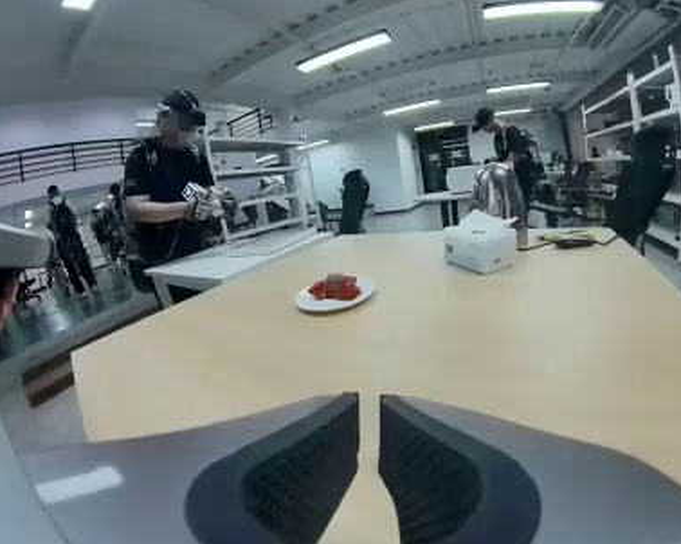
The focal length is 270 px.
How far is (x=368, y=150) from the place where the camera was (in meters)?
4.787

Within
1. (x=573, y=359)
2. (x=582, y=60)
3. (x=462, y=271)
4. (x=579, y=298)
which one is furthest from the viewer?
(x=582, y=60)

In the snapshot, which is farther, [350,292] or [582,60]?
[582,60]

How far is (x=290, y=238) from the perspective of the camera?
1207 millimetres

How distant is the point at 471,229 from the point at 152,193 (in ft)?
4.566

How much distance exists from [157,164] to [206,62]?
2.666m

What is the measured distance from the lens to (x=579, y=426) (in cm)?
14.9

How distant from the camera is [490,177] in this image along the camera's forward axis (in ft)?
1.895

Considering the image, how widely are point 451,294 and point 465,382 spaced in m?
0.210

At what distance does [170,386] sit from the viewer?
1.067ft

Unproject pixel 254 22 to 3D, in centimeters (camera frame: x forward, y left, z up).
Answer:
(213.5, 94.9, 251.9)

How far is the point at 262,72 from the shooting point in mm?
3297

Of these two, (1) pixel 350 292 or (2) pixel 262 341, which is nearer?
(2) pixel 262 341

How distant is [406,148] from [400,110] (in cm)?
75.1

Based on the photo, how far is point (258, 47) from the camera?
262.6 cm

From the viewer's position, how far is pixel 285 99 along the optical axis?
430.7cm

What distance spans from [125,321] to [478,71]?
6255 millimetres

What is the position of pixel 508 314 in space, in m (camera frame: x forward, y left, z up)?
(0.326, -0.228, -0.060)

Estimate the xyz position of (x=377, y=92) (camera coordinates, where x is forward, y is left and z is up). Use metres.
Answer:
(4.326, -0.607, 3.250)

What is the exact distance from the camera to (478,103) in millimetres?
4217

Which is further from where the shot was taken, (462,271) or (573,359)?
(462,271)

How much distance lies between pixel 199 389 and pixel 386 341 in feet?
0.803

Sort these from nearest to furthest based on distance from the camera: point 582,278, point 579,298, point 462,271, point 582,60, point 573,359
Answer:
1. point 573,359
2. point 579,298
3. point 582,278
4. point 462,271
5. point 582,60
